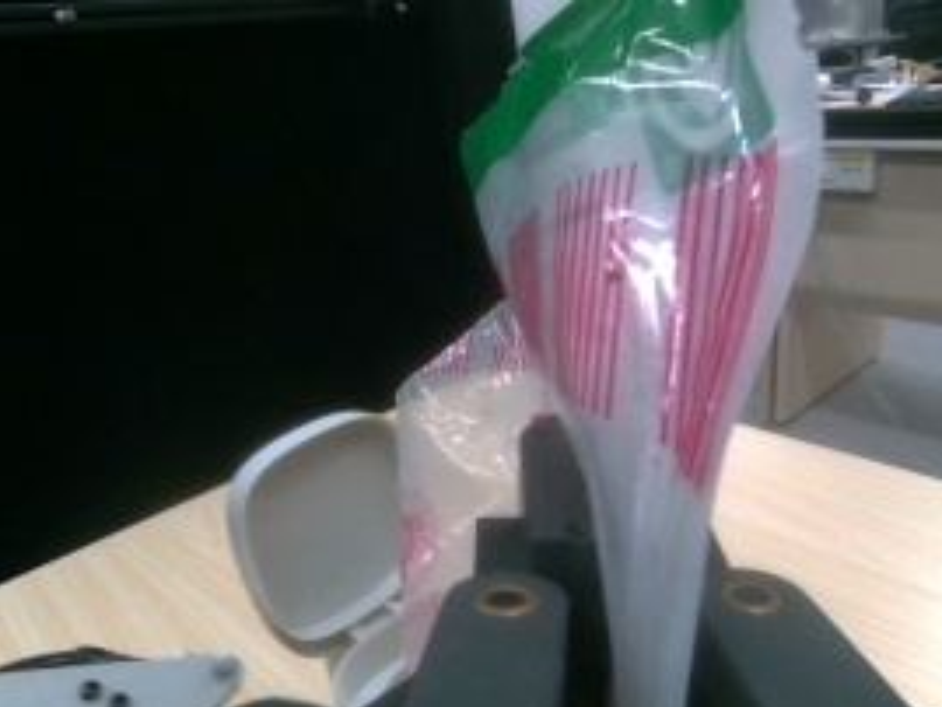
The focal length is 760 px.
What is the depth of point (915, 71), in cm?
202.0
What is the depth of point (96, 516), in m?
0.903
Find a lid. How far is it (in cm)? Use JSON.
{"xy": [313, 491], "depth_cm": 26.4}
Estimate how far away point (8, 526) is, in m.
0.848
